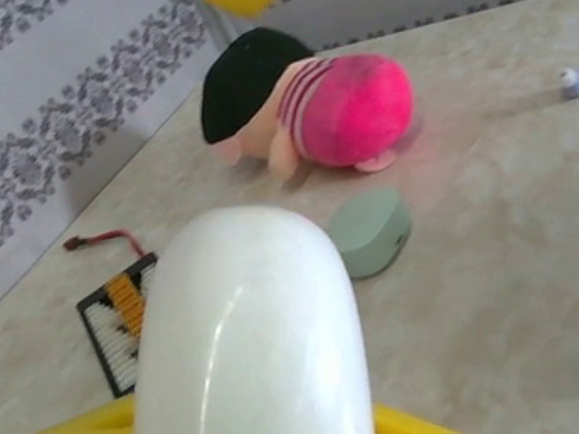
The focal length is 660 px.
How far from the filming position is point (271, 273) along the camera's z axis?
62 millimetres

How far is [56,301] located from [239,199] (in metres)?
0.17

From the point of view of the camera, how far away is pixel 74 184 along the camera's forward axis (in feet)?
2.11

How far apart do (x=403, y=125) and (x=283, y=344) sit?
0.42m

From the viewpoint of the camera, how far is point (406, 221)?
0.39m

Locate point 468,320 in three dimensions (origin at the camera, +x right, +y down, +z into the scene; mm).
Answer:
(86, 49, 325)

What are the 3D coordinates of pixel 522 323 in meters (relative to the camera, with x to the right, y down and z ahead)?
(0.106, 0.048, 0.309)

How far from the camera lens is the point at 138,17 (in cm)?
72.9

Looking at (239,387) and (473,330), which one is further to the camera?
(473,330)

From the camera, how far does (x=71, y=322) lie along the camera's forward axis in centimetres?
48.4

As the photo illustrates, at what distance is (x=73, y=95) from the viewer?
64.9 centimetres

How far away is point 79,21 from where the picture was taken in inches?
26.02

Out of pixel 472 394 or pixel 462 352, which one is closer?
pixel 472 394

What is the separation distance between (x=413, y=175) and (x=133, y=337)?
0.682 ft

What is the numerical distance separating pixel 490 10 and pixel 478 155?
0.754ft

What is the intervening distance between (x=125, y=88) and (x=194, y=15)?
6.32 inches

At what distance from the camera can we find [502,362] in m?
0.30

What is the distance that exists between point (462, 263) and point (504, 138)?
0.380ft

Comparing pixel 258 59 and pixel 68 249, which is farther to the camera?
pixel 68 249

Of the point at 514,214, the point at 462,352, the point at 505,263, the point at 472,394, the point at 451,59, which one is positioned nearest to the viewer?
the point at 472,394

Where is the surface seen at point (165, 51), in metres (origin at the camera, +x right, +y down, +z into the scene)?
(-0.144, -0.193, 0.758)

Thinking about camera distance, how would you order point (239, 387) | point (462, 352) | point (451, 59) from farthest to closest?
point (451, 59) → point (462, 352) → point (239, 387)

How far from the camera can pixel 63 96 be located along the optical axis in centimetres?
63.9
